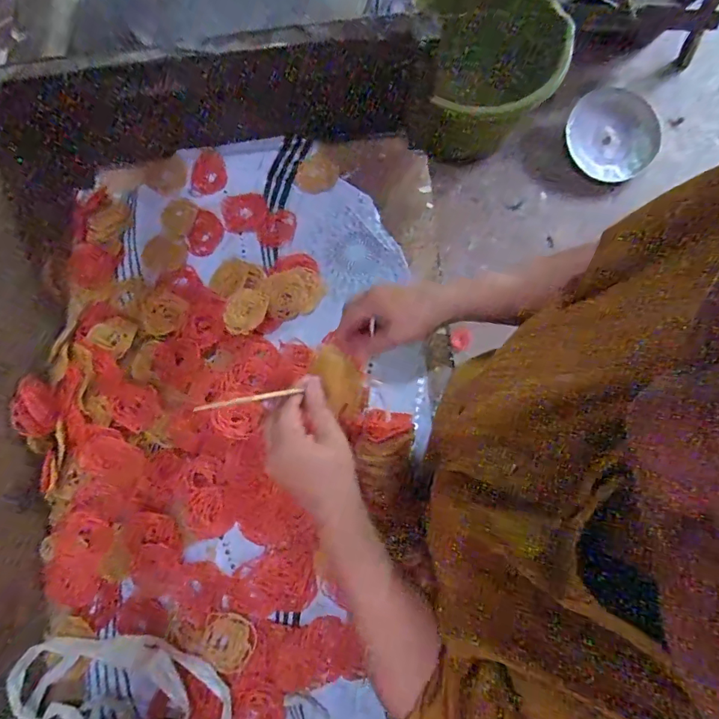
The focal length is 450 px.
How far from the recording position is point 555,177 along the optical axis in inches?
55.99

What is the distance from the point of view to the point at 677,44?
1.34 m

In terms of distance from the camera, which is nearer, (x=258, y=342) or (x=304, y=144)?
(x=258, y=342)

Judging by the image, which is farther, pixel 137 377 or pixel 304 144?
pixel 304 144

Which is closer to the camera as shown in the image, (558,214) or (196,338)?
(196,338)

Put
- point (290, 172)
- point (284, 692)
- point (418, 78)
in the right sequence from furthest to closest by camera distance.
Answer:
point (418, 78) → point (290, 172) → point (284, 692)

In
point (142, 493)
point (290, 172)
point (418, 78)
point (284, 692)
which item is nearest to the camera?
point (284, 692)

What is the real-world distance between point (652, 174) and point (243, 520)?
5.067ft

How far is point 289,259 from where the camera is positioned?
0.65 metres

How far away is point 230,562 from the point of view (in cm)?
55.7

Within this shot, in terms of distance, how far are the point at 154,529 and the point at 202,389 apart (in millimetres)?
183

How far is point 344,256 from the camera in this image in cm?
64.0

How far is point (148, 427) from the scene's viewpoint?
0.58 m

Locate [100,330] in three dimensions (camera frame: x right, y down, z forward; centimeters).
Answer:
(-34.8, -3.9, 60.3)

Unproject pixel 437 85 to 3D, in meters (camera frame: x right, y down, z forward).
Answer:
(0.217, -0.756, 1.239)

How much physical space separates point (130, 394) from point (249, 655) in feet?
1.15

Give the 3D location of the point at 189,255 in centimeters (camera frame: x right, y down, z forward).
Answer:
(-24.9, -15.2, 65.8)

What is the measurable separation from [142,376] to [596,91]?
1.59 metres

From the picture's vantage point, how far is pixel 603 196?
1.41 metres

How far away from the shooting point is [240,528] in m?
0.56

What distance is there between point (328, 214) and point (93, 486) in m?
0.48

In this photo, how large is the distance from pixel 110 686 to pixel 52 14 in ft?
3.32

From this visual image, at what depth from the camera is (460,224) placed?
1.42 metres
